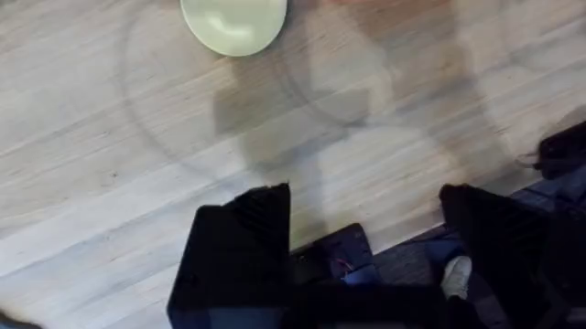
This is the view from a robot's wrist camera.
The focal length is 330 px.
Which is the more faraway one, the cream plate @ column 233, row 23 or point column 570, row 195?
Point column 570, row 195

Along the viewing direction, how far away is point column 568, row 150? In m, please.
0.496 metres

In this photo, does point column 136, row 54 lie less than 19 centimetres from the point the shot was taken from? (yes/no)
No

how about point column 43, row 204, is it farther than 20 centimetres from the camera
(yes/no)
Yes

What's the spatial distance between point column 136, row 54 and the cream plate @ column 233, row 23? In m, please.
0.115 metres

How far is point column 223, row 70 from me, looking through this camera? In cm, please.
39.7 centimetres

